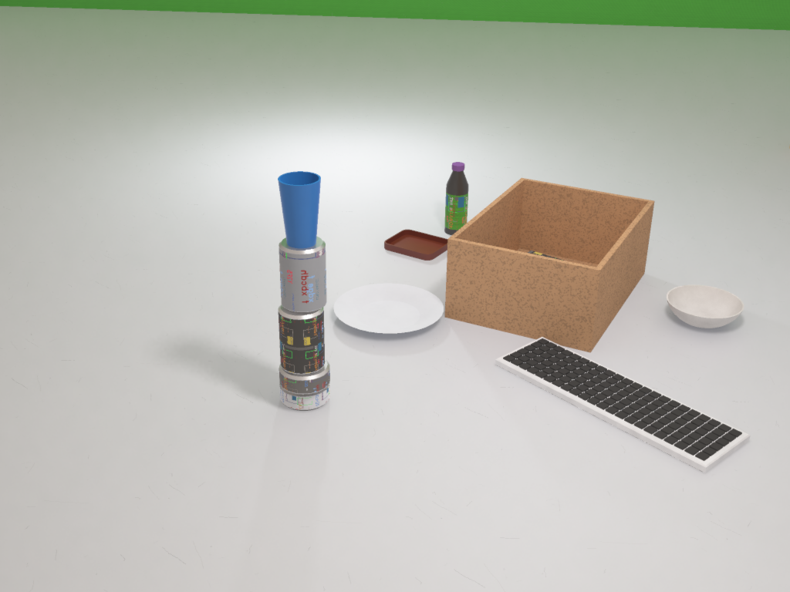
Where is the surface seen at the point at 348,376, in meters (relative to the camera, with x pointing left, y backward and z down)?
(0.083, -1.735, 0.144)

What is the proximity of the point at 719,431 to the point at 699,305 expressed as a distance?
47.3 centimetres

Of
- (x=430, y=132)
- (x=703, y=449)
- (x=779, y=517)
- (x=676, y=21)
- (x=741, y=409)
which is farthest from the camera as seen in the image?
(x=676, y=21)

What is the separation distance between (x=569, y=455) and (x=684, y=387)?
31.3cm

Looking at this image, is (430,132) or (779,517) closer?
(779,517)

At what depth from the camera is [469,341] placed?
1854 millimetres

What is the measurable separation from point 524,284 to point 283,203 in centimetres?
54.7

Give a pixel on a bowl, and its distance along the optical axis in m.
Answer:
(704, 305), 1.981 m

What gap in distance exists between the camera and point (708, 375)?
175.5 cm

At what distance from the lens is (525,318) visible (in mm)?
1858

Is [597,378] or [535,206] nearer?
[597,378]

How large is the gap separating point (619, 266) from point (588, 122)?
1.41m

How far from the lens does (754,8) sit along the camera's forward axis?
15.054 feet

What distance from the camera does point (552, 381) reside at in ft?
5.58

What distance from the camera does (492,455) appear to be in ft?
5.01

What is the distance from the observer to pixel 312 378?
1599 millimetres

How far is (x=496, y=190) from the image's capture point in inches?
102.38

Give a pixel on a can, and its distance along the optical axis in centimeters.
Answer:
(303,277), 152.8 centimeters

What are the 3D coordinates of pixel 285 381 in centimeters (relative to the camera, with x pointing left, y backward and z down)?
(18.0, -160.9, 14.1)
